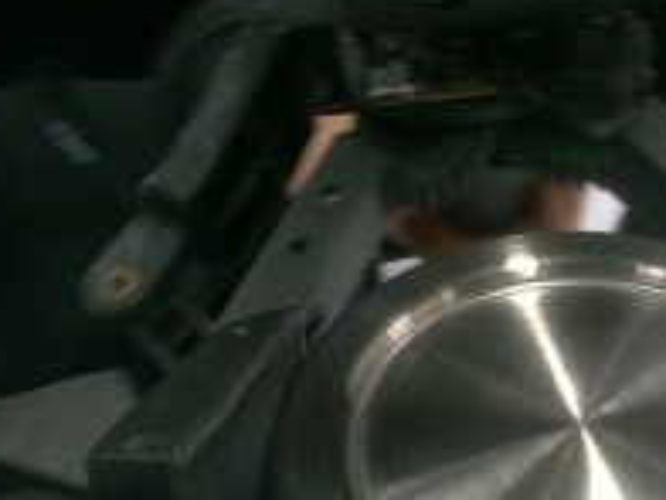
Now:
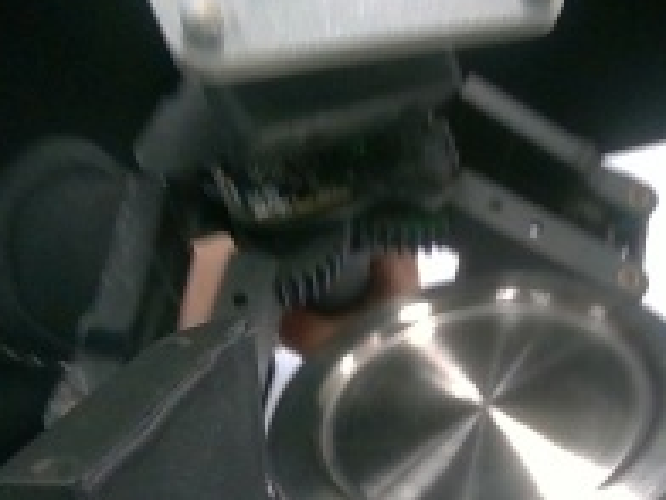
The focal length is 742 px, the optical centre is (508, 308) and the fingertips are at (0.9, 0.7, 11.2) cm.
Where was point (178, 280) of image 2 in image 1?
[283, 152]
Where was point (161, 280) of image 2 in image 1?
[259, 150]
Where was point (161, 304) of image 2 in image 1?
[254, 176]
